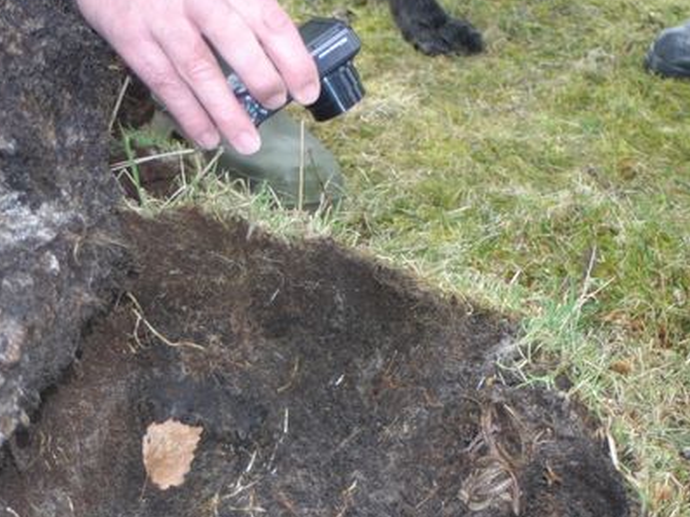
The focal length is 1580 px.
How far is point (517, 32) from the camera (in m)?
2.156
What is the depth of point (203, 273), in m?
1.307
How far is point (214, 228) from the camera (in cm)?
133.4
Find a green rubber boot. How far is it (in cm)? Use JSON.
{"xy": [288, 165], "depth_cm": 162.0}
